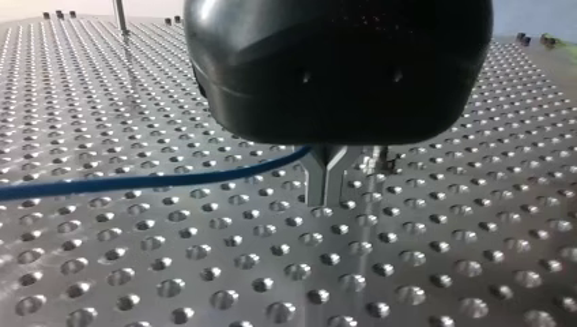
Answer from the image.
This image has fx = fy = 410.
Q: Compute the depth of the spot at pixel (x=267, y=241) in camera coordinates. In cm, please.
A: 16.7 cm
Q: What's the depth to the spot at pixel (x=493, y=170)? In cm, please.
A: 22.3 cm
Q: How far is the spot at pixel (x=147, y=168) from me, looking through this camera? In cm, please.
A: 22.2 cm
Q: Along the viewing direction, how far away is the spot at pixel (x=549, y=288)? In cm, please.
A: 14.6 cm
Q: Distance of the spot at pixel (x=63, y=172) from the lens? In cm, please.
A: 21.9 cm
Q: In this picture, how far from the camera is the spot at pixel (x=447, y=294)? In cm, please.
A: 14.2 cm
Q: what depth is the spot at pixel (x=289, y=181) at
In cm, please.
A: 21.1 cm
